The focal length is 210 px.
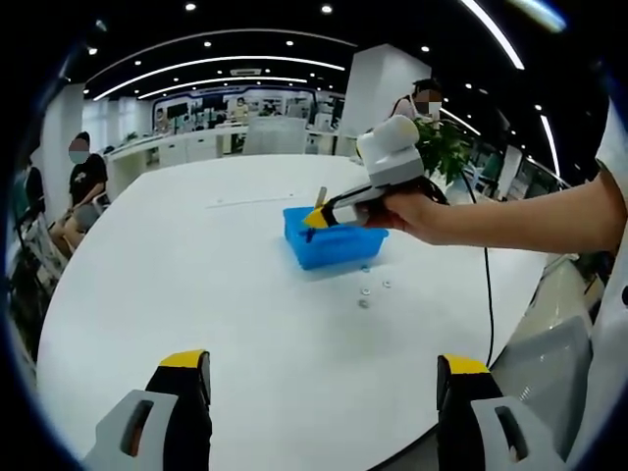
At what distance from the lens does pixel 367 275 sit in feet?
1.149

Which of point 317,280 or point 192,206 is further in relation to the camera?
point 192,206

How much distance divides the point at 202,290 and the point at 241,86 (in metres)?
6.018

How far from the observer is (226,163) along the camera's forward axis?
78.4 centimetres

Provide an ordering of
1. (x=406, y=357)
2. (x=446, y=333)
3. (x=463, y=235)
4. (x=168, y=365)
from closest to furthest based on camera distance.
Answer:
(x=168, y=365), (x=463, y=235), (x=406, y=357), (x=446, y=333)

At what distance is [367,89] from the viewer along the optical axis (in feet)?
7.346

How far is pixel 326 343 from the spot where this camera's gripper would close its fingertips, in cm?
13.6

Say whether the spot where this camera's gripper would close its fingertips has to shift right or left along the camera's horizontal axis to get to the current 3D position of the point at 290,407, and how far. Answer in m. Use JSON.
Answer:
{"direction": "left", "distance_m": 0.039}

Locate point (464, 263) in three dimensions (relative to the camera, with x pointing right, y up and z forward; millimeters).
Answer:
(345, -27, 430)

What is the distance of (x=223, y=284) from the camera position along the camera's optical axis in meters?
0.288

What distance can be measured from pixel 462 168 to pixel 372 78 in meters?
2.604

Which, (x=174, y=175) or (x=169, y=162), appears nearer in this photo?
(x=174, y=175)

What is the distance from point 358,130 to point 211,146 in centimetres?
201.0

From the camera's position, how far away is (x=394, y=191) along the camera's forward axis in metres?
0.228

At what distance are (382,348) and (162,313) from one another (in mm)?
311

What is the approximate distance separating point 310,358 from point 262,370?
5.8 cm

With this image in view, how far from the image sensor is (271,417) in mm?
157

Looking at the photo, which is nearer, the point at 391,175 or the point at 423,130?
the point at 391,175

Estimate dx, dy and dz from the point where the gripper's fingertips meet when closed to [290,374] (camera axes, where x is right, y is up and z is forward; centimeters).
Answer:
(-4.2, -7.8, 8.6)

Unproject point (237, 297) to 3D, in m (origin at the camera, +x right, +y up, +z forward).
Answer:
(-0.125, -0.065, 0.274)

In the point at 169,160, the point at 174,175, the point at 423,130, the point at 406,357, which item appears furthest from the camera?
the point at 169,160

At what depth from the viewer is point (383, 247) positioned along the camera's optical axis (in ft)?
1.393

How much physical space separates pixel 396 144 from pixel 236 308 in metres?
0.285

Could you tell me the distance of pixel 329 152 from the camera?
3320 millimetres

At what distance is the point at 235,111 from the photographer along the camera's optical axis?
3828mm

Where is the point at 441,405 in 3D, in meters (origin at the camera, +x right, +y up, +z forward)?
(0.052, -0.069, 0.063)

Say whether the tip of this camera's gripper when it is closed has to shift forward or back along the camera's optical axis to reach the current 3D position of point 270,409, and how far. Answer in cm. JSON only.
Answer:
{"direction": "forward", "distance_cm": 4.9}
